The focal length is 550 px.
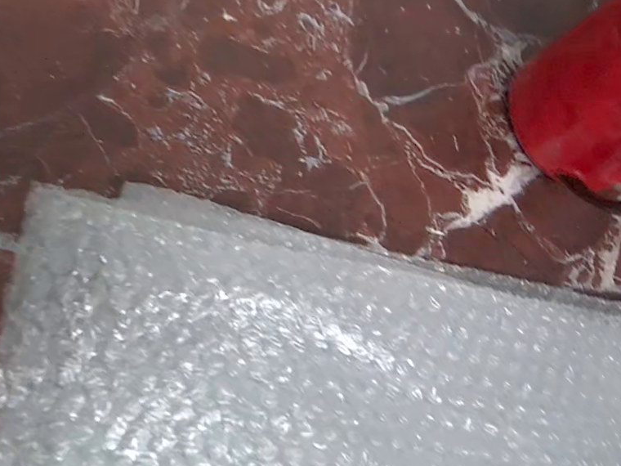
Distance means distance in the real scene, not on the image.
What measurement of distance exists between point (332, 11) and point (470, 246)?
0.143 m

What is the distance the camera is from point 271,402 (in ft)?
0.785

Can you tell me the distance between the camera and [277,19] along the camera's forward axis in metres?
0.296

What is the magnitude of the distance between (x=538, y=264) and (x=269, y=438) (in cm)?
18.4

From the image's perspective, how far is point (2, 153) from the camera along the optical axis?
0.215m

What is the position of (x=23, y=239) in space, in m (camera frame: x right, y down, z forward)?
(-0.119, 0.003, 0.210)

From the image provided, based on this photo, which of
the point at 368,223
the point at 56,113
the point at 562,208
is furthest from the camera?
the point at 562,208

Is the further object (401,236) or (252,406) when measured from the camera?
(401,236)

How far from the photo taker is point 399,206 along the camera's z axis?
11.94 inches

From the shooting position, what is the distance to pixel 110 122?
0.791 ft

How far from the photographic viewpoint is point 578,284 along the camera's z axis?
34.5 centimetres

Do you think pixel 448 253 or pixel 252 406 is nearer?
pixel 252 406

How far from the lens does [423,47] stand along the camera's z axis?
0.337m

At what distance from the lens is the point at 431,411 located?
0.276m

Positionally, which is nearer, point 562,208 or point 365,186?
point 365,186

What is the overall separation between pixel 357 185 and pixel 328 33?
0.276ft

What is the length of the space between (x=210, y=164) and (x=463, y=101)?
6.42 inches

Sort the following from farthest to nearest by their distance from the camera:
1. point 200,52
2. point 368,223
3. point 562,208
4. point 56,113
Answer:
point 562,208
point 368,223
point 200,52
point 56,113

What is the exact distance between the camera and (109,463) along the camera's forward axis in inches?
8.00

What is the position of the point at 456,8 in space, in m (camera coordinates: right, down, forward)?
(0.088, -0.132, 0.358)

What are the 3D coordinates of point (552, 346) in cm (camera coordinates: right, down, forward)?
(11.7, 5.1, 31.1)

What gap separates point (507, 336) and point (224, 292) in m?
0.148

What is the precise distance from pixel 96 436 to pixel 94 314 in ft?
0.142
